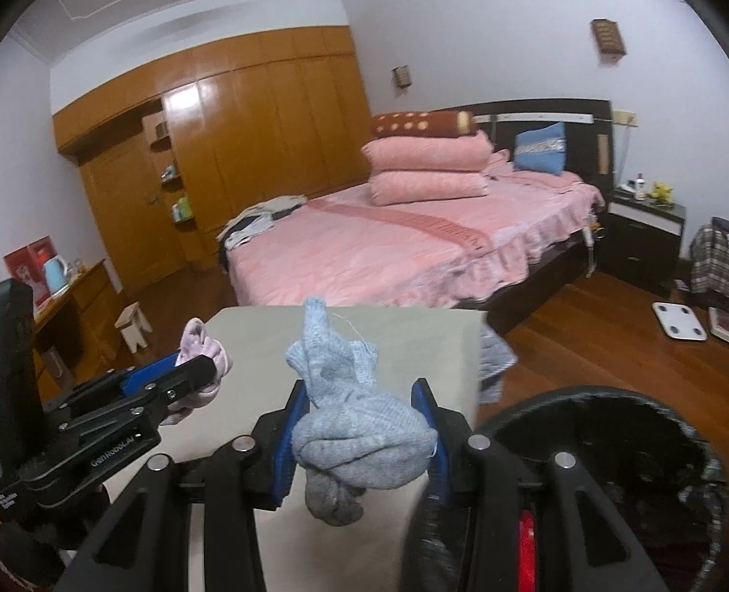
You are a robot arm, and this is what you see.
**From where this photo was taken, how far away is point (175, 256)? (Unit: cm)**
Point (175, 256) sits about 316.5 centimeters away.

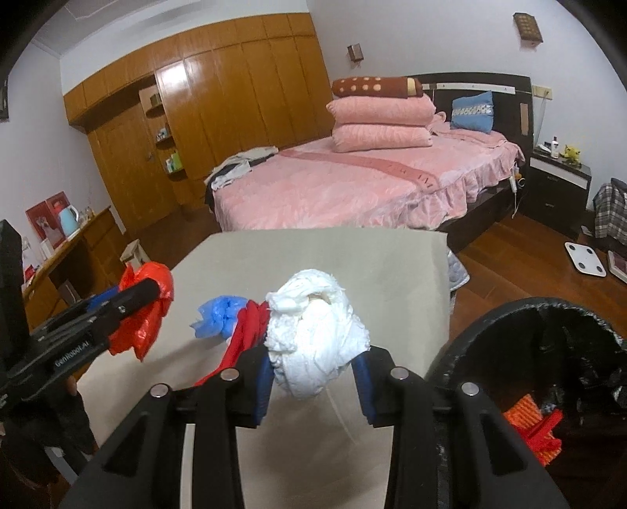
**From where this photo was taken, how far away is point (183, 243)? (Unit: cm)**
Point (183, 243) sits about 212.5 centimeters away.

